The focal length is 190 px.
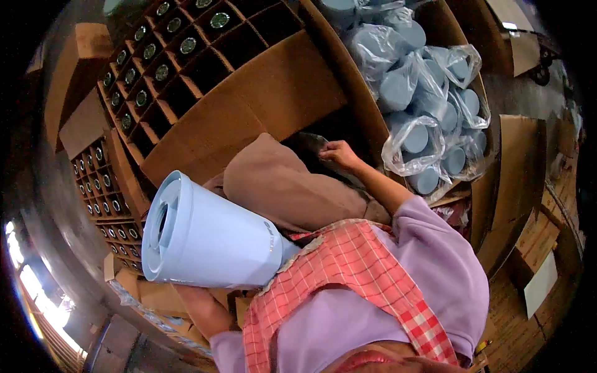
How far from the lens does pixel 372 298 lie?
0.531 feet

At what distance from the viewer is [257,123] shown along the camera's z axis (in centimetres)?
48.1

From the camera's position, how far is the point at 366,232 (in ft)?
0.789

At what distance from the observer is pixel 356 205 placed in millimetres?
364

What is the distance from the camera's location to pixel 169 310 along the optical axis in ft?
2.275

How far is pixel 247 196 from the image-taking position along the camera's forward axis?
0.297 m

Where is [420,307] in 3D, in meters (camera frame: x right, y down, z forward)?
(0.119, 0.114, 0.129)

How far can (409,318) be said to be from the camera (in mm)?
127

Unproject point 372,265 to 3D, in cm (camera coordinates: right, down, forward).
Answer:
(8.6, 8.7, 19.2)

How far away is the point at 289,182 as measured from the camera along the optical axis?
0.308 metres

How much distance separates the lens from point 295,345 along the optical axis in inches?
6.43

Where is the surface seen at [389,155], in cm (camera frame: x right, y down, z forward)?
(21.7, -7.6, 40.6)
